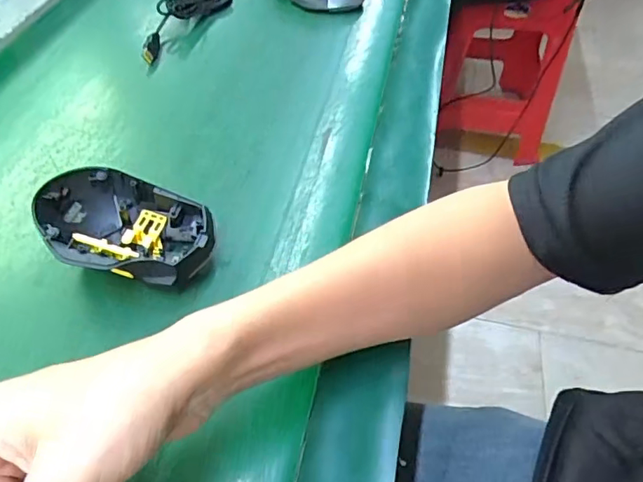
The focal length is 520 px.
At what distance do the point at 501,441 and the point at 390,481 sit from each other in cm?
15.5

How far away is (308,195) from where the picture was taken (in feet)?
1.351

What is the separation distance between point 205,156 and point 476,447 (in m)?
0.316

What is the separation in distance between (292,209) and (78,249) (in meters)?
0.153

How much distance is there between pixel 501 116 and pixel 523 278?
118.9cm

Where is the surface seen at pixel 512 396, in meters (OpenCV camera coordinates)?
(0.399, 0.325, 1.112)

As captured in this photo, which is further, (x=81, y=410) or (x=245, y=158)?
(x=245, y=158)

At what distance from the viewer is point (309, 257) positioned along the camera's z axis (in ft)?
1.243

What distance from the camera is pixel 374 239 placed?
29.9 cm

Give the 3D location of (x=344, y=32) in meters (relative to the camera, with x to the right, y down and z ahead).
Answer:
(0.025, -0.230, 0.580)

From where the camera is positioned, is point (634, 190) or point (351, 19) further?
point (351, 19)

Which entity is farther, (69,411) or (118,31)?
(118,31)

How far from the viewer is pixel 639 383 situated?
1.150 m

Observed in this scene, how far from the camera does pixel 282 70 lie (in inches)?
22.18

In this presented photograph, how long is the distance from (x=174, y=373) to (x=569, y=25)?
1.332 meters

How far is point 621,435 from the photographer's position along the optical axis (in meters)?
0.336

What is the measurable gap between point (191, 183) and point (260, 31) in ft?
0.848

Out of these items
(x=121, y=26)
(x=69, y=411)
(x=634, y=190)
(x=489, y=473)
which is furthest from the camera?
(x=121, y=26)

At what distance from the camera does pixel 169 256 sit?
356mm

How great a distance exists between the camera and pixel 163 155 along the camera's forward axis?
442 millimetres

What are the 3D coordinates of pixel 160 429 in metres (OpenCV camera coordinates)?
(-0.065, 0.076, 0.210)

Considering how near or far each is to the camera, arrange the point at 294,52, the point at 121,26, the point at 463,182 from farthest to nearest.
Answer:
the point at 463,182 > the point at 121,26 > the point at 294,52

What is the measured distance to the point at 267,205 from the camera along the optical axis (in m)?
0.405
